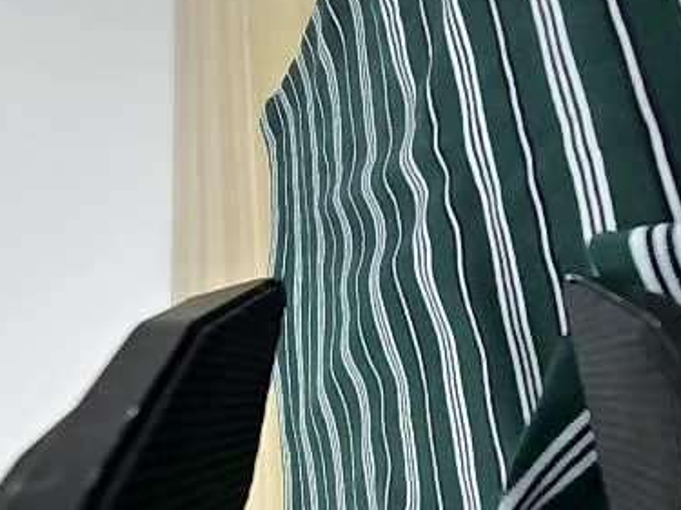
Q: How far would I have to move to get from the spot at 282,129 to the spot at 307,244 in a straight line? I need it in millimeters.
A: Approximately 89 mm.
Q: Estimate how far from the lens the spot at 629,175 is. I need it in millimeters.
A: Approximately 111 mm.
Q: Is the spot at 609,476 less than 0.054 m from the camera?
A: Nope.
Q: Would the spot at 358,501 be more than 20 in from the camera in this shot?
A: Nope.
